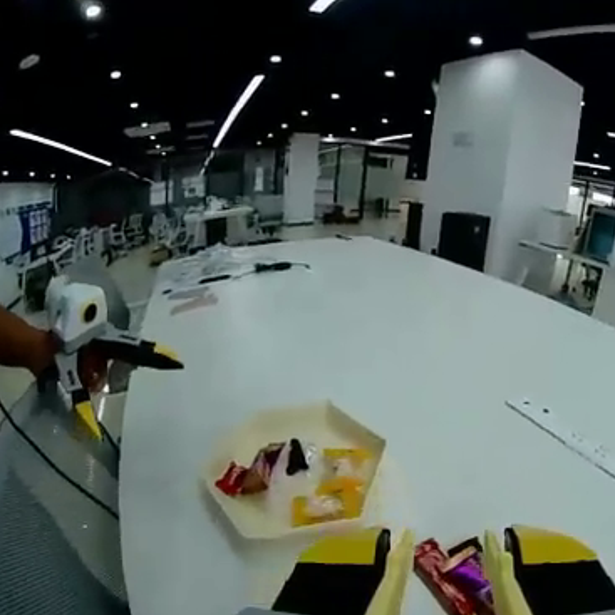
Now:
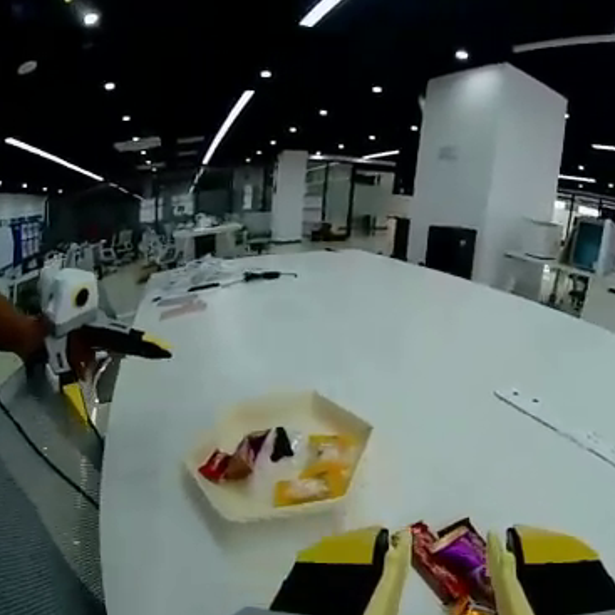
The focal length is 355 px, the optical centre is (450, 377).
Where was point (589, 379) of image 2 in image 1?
[599, 386]
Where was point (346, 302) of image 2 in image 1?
[358, 297]
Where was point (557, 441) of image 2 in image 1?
[565, 454]
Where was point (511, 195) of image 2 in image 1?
[526, 182]
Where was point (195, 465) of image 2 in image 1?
[212, 479]
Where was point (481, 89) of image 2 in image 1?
[496, 75]
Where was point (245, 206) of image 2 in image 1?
[257, 188]
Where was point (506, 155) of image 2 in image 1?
[521, 142]
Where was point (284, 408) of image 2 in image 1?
[298, 418]
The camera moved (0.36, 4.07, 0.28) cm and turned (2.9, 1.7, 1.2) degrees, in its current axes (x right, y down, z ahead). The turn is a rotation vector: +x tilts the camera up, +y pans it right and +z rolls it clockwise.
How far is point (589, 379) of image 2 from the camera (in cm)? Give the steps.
In image 1: (599, 386)
Lens distortion: too large to triangulate
Depth ≈ 65.6 cm
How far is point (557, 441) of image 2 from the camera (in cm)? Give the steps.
In image 1: (565, 454)
Lens distortion: too large to triangulate
Depth ≈ 46.1 cm
